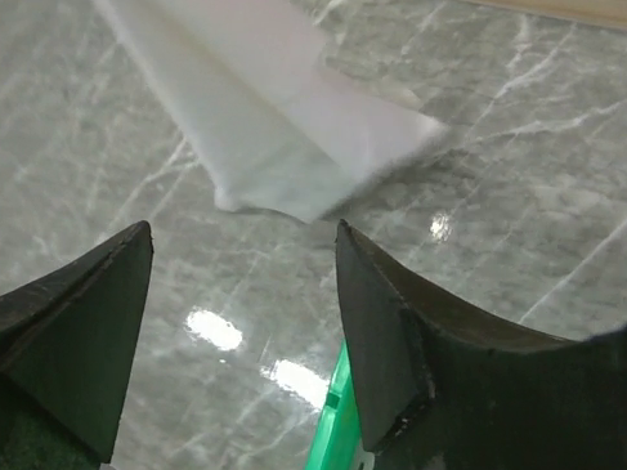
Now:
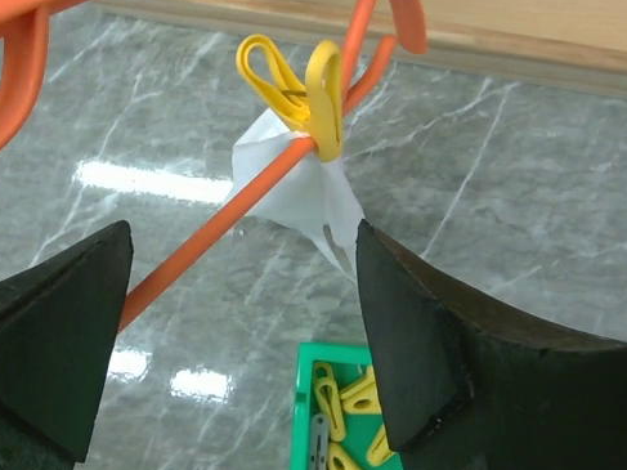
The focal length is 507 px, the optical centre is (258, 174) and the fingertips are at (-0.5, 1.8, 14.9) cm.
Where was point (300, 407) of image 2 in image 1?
[329, 412]
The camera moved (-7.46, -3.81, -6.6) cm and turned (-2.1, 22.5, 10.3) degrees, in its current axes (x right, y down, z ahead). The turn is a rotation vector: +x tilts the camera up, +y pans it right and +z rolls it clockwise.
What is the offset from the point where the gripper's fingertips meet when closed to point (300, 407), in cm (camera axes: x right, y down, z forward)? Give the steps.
In image 1: (329, 412)
Lens distortion: small
Without the rotation = (329, 412) rotated by (2.1, -22.5, -10.3) degrees = (169, 393)
Disparity in x = 169 − 300 = -131 px
Pixels from centre = 169 − 258 = -89 px
Depth = (focal length × move right − pixels from centre × move ahead) / disparity = (507 × (-7.46) − (-89) × (-6.6)) / (-131) = (-3782.22 − 587.4) / (-131) = -4369.62 / (-131) = 33.4 cm
Right of the camera = (x − centre x) × depth / focal length = (300 − 258) × 33.4 / 507 = 2.8 cm
Down from the camera = (y − centre y) × depth / focal length = (407 − 174) × 33.4 / 507 = 15.3 cm
From the fingertips = (right, down, depth) − fingertips = (2.8, 15.3, 33.4) − (-0.5, 1.8, 14.9) = (3.3, 13.5, 18.5) cm
Between the fingers? no
